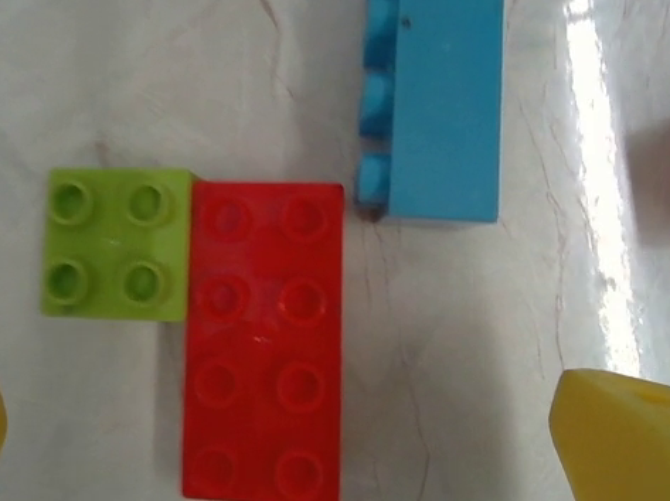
width of the square lime brick at (115, 242) in scene (inches):
1.2
viewer distance to the glossy red eight-stud brick at (262, 343) (inches):
4.4
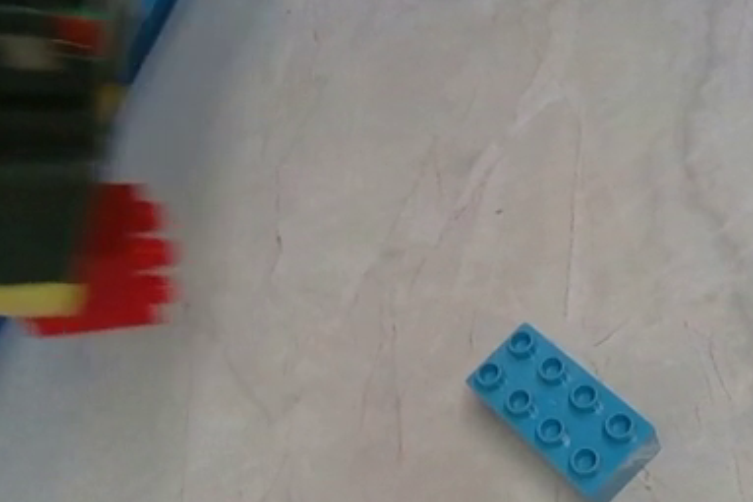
width of the blue brick in scene (inches):
1.3
viewer distance to the blue brick (inches):
10.3
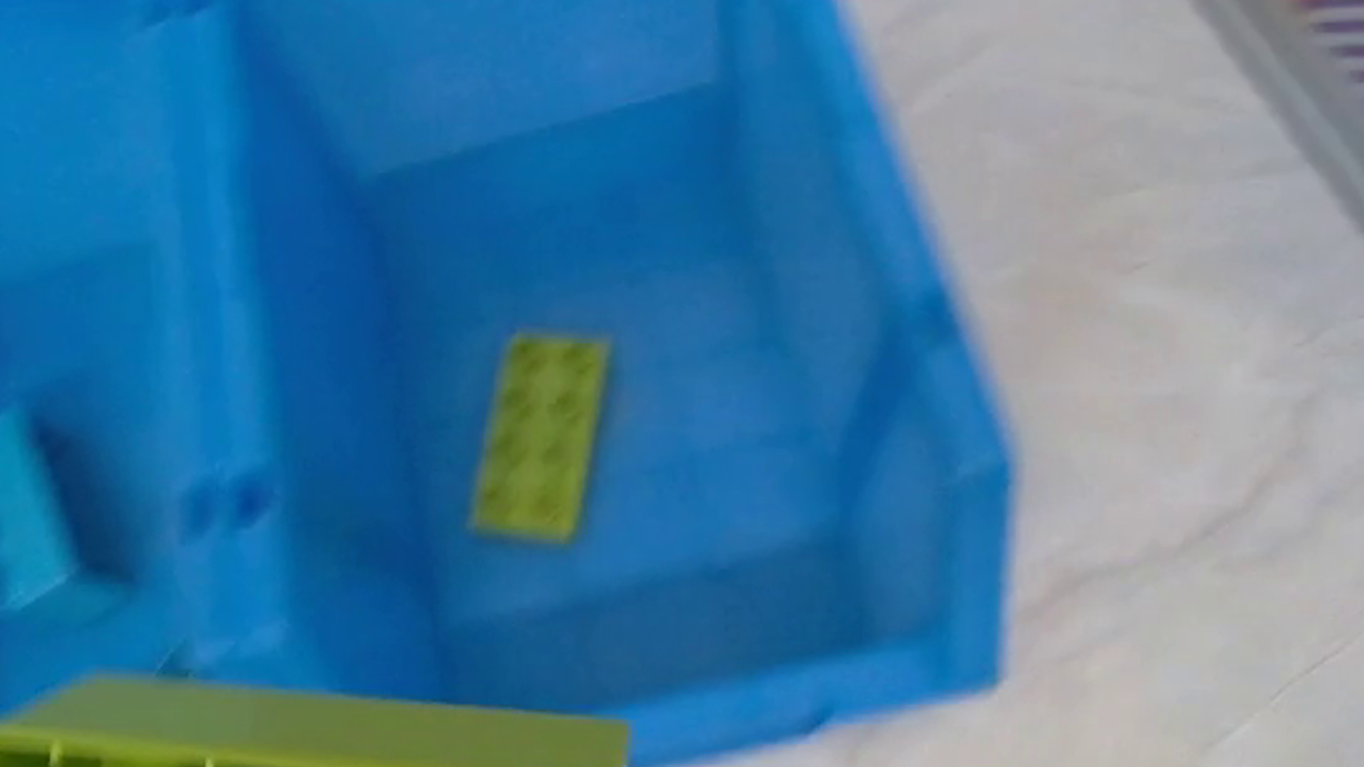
width of the lime green brick in scene (inches):
1.3
viewer distance to the lime green brick (inches):
11.9
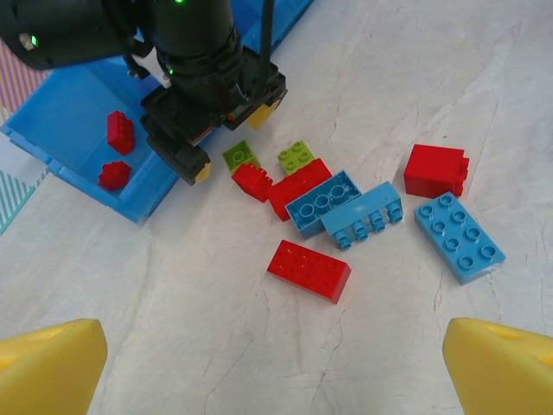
width of the flat red lego in scene (inches):
1.3
viewer distance to the flat red lego (inches):
11.1
